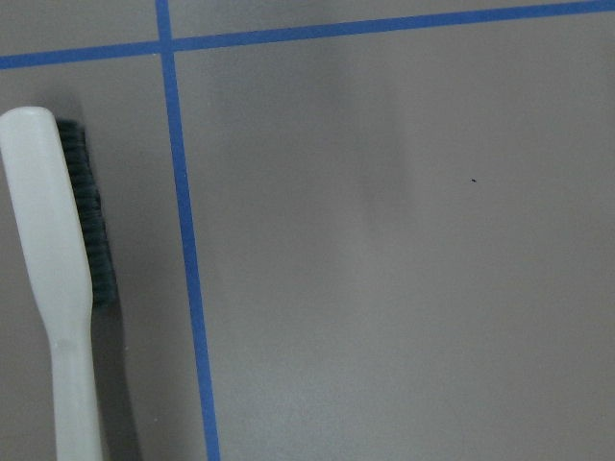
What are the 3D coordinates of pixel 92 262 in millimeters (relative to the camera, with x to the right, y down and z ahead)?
(-160, 25, 328)

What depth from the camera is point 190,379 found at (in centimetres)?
34.6

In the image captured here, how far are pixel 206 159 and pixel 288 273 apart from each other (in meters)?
0.11

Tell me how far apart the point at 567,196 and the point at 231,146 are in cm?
27.8

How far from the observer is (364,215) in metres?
0.36

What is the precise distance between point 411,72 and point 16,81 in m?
0.31

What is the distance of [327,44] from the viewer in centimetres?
35.7

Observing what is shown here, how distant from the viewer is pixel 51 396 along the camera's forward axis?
0.34 metres

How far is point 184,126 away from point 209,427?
0.777 ft

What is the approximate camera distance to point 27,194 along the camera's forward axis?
28.9 cm

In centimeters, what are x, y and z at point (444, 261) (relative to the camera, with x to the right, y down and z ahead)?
(11.0, 2.6, 36.0)

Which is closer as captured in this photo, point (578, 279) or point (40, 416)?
point (40, 416)

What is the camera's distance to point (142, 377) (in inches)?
13.53

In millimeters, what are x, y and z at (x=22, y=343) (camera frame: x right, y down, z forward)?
(-219, 88, 339)

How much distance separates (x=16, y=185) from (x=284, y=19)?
0.23m

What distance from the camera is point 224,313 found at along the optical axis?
0.35 metres

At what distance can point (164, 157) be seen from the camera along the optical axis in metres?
0.35

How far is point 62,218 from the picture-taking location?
0.29m

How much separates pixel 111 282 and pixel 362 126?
230 mm
